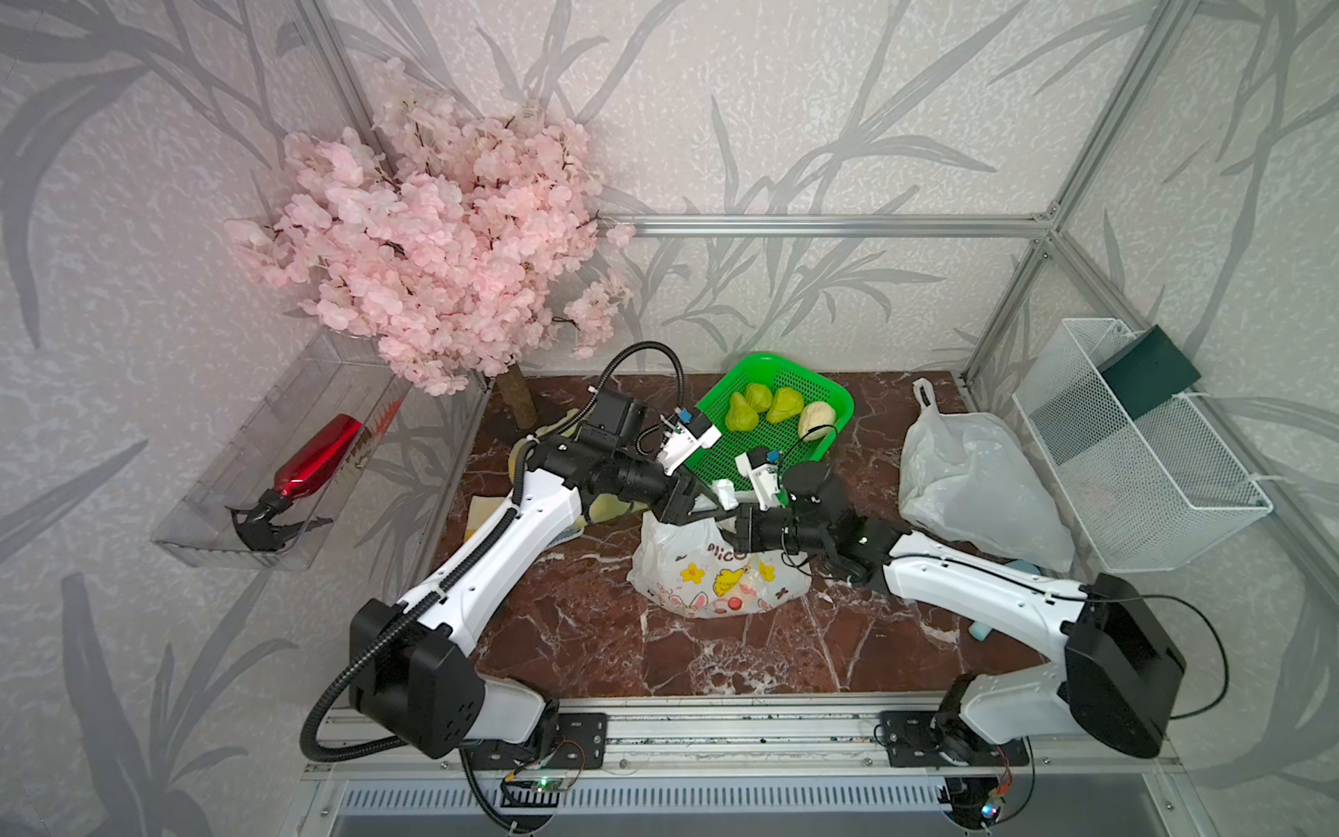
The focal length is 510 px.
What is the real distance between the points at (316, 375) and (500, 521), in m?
0.484
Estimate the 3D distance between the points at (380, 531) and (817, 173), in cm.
100.0
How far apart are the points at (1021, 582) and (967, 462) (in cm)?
53.8
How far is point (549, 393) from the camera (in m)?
1.200
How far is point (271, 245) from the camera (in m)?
0.650
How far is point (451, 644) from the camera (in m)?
0.404
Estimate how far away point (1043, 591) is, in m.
0.471
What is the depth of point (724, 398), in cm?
110.0
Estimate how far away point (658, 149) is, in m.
0.880
